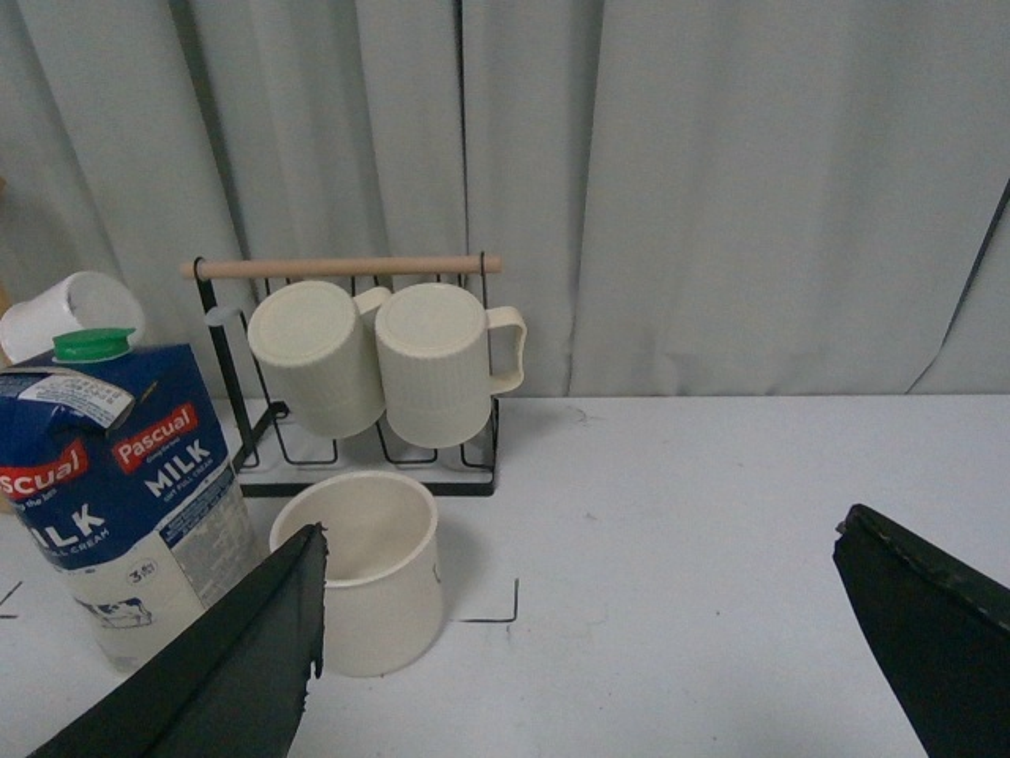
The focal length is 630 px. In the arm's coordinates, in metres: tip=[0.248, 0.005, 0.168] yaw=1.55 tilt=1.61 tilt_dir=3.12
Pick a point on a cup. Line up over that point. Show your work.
Cup: at (384, 604)
Going straight down, the gripper lands: below the picture
Error right in the picture: about -0.079 m
Error up in the picture: about 0.163 m
Picture right, in the arm's axes = (cos(yaw), sin(yaw)) = (cos(1.55), sin(1.55)) = (0.021, 1.000)
Picture up, in the arm's axes = (-sin(yaw), cos(yaw)) = (-1.000, 0.021)
Move = error right * picture right + error up * picture up = -0.079 * (0.021, 1.000) + 0.163 * (-1.000, 0.021) = (-0.165, -0.076) m
New position = tip + move = (0.248, 0.005) + (-0.165, -0.076) = (0.083, -0.071) m
Distance to move = sqrt((-0.165)^2 + (-0.076)^2) = 0.182 m
Lined up before the move (within 0.02 m)? 0.182 >= 0.02, so no
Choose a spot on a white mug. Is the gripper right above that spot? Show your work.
White mug: at (433, 327)
Going straight down, the gripper lands: below the picture
Error right in the picture: about -0.060 m
Error up in the picture: about 0.309 m
Picture right, in the arm's axes = (cos(yaw), sin(yaw)) = (cos(1.55), sin(1.55)) = (0.021, 1.000)
Picture up, in the arm's axes = (-sin(yaw), cos(yaw)) = (-1.000, 0.021)
Move = error right * picture right + error up * picture up = -0.060 * (0.021, 1.000) + 0.309 * (-1.000, 0.021) = (-0.310, -0.054) m
New position = tip + move = (0.248, 0.005) + (-0.310, -0.054) = (-0.062, -0.049) m
Distance to move = sqrt((-0.310)^2 + (-0.054)^2) = 0.315 m
Lined up (within 0.02 m)? 0.315 >= 0.02, so no
